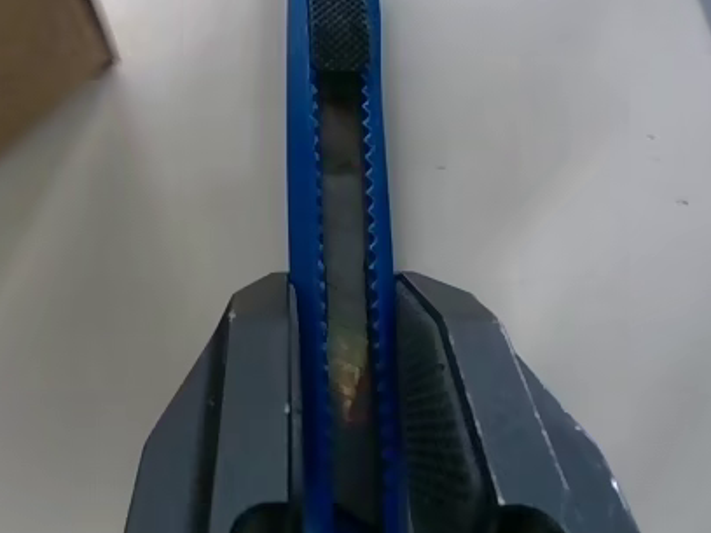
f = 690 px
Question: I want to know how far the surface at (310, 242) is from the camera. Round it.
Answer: 10 cm.

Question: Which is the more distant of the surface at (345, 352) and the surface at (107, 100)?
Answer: The surface at (107, 100).

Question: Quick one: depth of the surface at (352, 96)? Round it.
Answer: 11 cm.

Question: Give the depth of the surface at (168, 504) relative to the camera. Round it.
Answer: 6 cm.

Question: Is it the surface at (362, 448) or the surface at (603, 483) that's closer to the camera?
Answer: The surface at (603, 483).

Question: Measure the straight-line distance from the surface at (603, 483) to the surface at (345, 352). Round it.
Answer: 4 cm.

